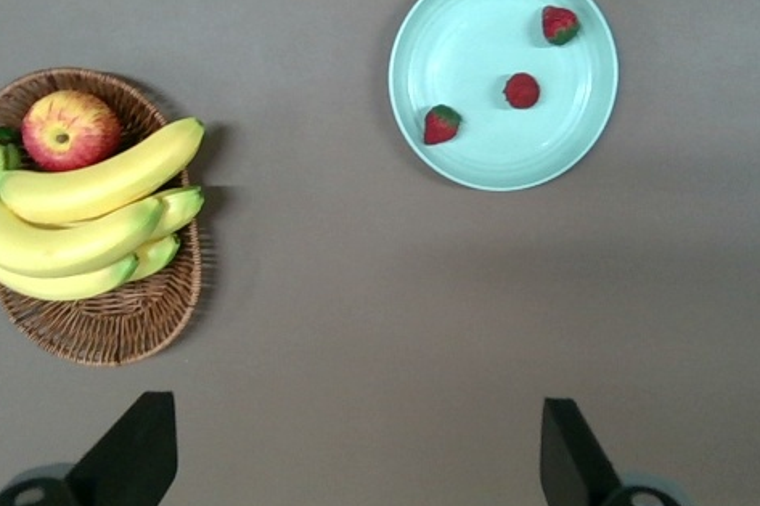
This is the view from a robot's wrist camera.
Q1. Give me the depth of the pale mint-green plate. If it isn't there, say 'None'.
A1. About 55.7 cm.

